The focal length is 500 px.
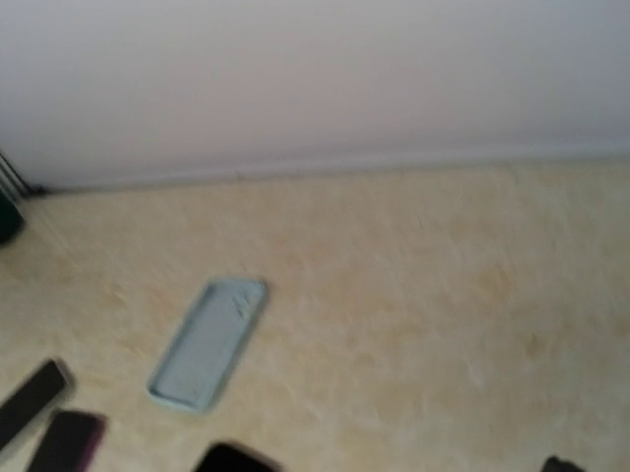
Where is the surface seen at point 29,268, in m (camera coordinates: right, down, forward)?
(-0.435, 0.050, 0.715)

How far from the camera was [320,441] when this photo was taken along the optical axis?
377 mm

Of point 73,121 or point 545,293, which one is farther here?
point 73,121

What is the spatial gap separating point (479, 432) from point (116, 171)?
70.4 centimetres

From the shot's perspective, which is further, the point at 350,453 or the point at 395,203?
the point at 395,203

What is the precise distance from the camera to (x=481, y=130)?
556mm

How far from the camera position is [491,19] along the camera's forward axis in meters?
0.46

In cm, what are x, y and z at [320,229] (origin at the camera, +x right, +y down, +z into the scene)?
(1.2, -0.8, 56.0)

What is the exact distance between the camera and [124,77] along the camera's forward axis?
657 millimetres

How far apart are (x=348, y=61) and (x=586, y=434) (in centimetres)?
43.6

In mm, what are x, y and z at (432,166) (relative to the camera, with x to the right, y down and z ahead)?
(145, -83, 582)

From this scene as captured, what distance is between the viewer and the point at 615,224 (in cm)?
43.0

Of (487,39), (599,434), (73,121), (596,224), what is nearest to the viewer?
(599,434)

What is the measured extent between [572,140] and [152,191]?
587 millimetres

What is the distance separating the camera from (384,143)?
2.017 ft

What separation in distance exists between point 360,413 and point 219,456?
12.1 centimetres

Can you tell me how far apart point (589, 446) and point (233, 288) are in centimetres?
36.6

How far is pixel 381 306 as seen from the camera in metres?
0.46

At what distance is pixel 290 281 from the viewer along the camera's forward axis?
0.52 metres

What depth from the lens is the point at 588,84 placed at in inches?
18.60

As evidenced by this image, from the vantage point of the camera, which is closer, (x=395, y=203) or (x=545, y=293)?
(x=545, y=293)

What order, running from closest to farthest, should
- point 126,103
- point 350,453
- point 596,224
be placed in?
point 350,453
point 596,224
point 126,103

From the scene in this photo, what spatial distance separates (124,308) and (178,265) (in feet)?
0.27
